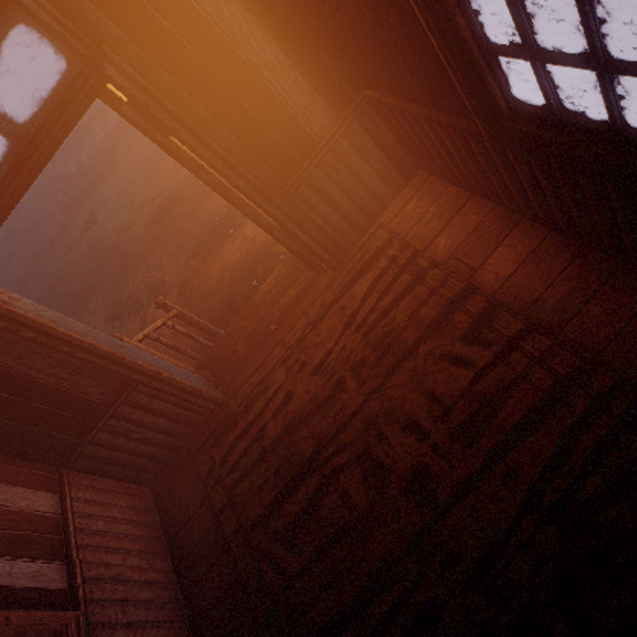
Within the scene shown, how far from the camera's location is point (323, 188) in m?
3.79

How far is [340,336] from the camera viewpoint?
3.84 meters

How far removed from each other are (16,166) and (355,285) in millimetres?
2407

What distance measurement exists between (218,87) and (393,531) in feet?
9.62

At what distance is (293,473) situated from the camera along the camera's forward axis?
3.53m

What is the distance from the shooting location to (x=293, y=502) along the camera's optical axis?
11.2 ft

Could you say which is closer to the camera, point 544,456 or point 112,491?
point 544,456

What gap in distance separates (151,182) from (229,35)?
8.37 m

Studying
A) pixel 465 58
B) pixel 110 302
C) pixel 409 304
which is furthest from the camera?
pixel 110 302

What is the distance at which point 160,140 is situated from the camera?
3204mm

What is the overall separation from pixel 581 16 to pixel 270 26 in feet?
6.83

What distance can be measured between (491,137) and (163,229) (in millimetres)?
7698

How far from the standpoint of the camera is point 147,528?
4.07m

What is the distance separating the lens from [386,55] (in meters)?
2.85

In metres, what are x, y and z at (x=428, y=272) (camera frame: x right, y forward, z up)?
(0.81, 3.57, 0.34)

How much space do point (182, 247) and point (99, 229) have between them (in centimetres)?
418

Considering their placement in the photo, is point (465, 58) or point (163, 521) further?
point (163, 521)

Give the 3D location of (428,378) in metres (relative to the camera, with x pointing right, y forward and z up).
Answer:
(0.72, 3.17, -0.40)

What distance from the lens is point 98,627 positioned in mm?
3055

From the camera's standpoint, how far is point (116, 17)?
2.70m

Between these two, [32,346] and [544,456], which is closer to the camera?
[544,456]

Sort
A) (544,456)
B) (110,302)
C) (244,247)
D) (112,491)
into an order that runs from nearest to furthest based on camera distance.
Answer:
(544,456), (112,491), (244,247), (110,302)

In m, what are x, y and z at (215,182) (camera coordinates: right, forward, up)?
(-0.73, 3.51, 0.97)
